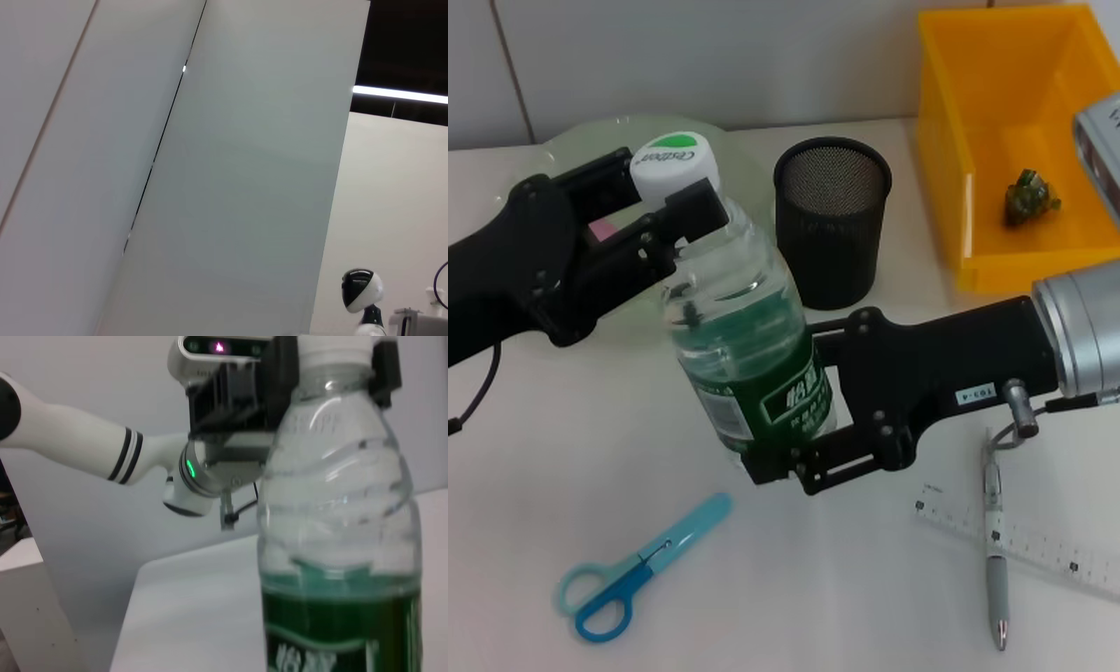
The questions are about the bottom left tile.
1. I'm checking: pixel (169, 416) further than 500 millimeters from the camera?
Yes
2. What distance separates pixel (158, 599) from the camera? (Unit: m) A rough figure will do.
0.62 meters
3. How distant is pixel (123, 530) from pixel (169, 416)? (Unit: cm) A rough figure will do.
21 centimeters
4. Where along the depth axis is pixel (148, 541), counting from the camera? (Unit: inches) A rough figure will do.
30 inches
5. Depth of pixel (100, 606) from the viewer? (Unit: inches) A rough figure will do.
31 inches
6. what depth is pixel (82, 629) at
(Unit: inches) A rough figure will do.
31 inches
